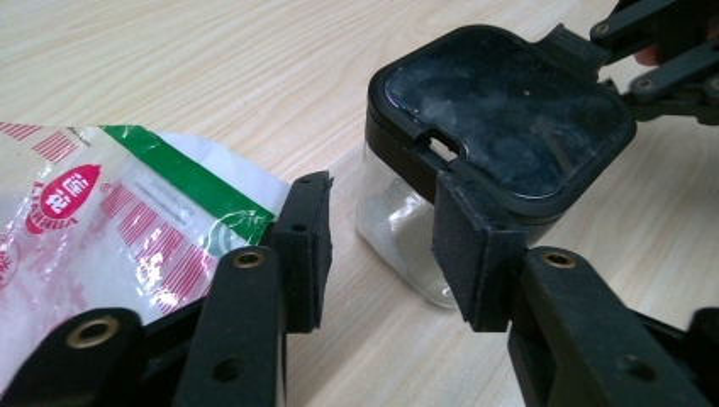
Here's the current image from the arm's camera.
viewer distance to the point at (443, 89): 13 centimetres
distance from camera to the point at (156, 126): 22 centimetres
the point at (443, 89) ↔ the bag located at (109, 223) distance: 12 centimetres
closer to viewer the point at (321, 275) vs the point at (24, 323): the point at (321, 275)
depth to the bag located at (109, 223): 12 centimetres
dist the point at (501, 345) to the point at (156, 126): 22 centimetres
